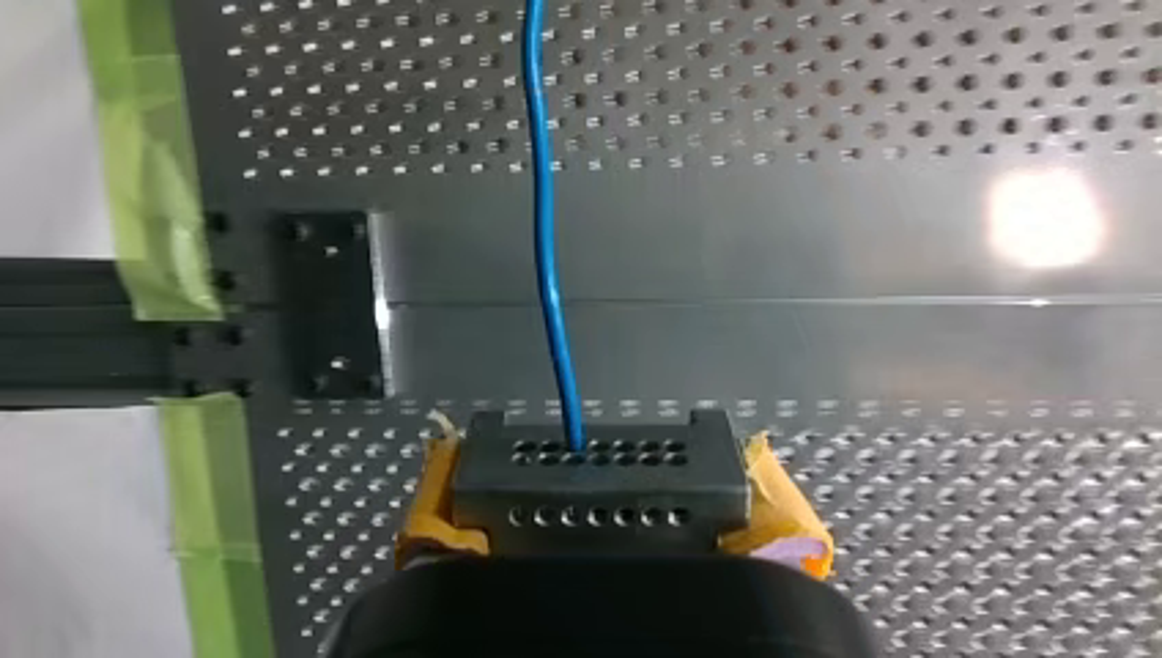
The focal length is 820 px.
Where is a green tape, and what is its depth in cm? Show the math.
Pixel: (204, 423)
Edge pixels: (173, 534), (252, 524)
Apparent span = √((252 - 173)² + (534 - 524)²) = 80 px
Actual span ≈ 4.9 cm
Distance from the camera = focal length · actual span / apparent span = 820 · 4.9 / 80 = 50.2 cm
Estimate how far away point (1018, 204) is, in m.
0.387
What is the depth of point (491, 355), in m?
0.433
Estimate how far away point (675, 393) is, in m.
0.426
